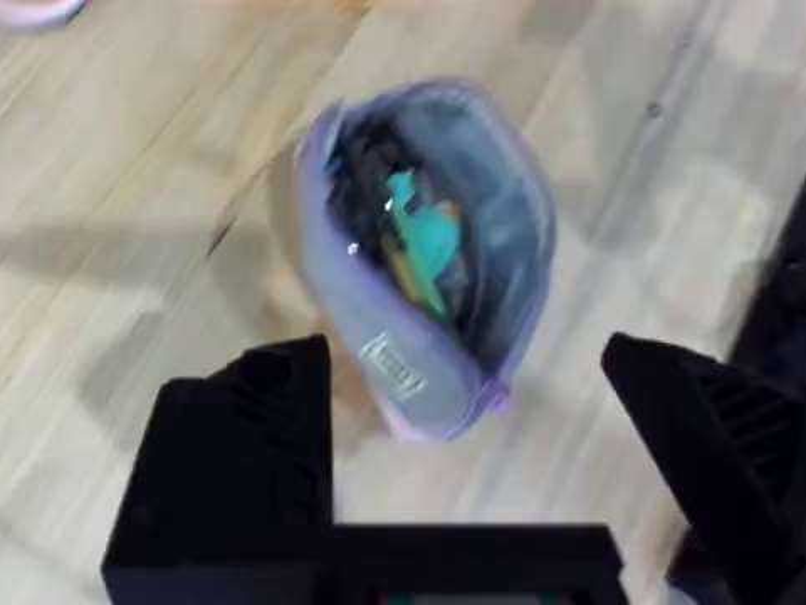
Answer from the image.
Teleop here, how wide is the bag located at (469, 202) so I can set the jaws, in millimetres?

141mm

